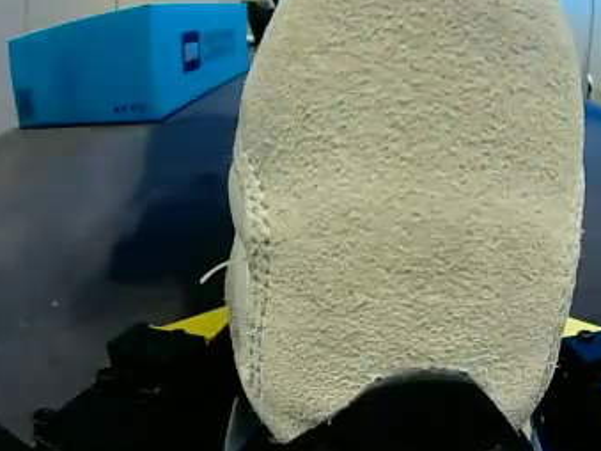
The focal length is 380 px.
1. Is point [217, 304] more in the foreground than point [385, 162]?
no
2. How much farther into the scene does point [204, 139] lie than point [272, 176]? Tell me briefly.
Something like 11.7 inches.
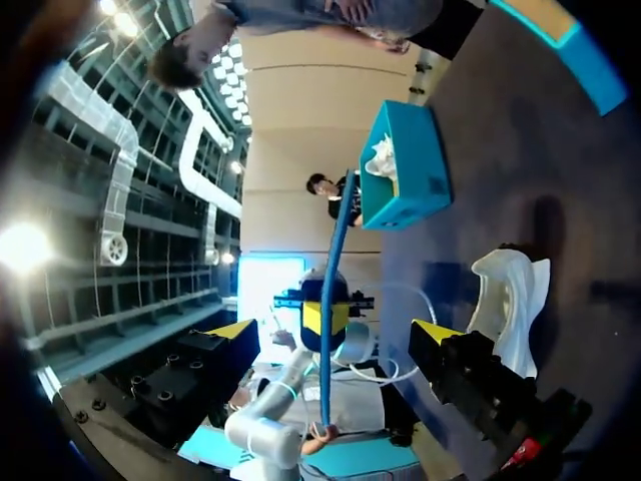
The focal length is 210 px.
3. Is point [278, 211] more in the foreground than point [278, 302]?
no
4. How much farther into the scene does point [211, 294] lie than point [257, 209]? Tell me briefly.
Something like 145.0 inches.
